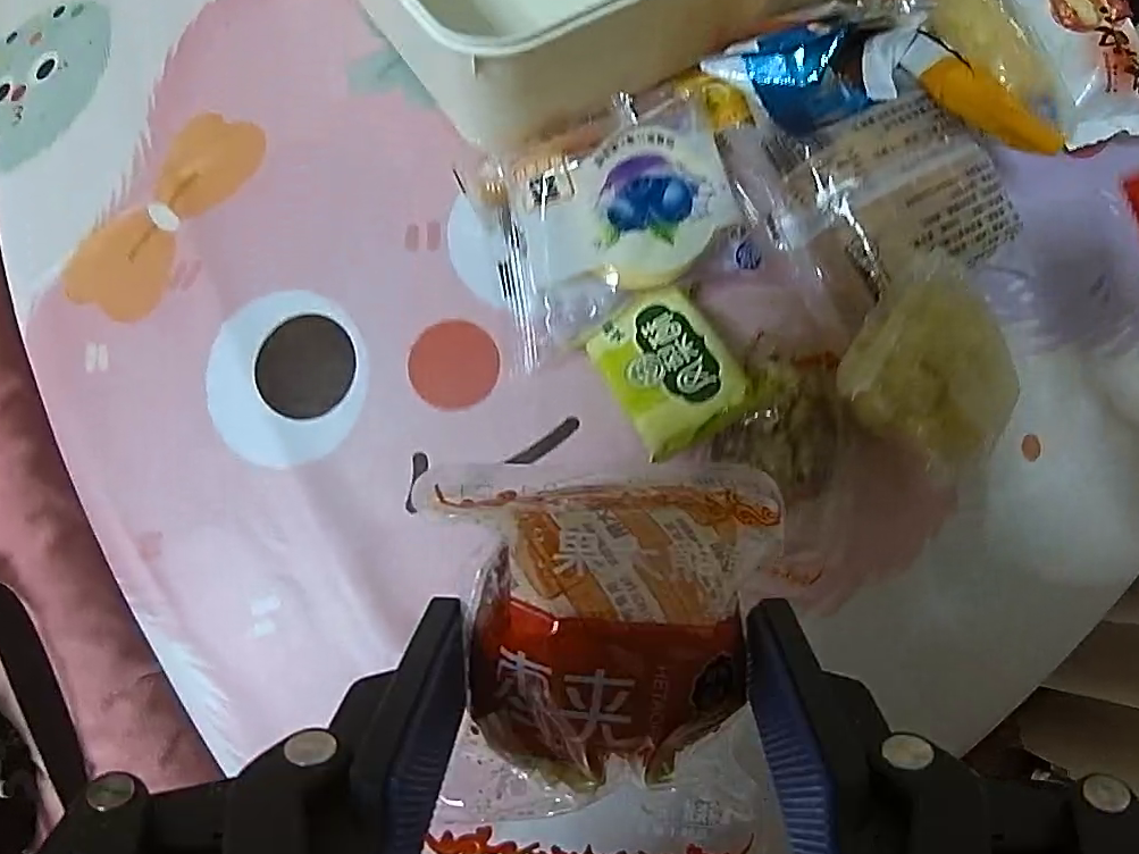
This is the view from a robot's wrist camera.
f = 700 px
The real width of the green snack pack is roughly 40 millimeters.
Along the camera's viewing axis, the green snack pack is 231 millimeters out.
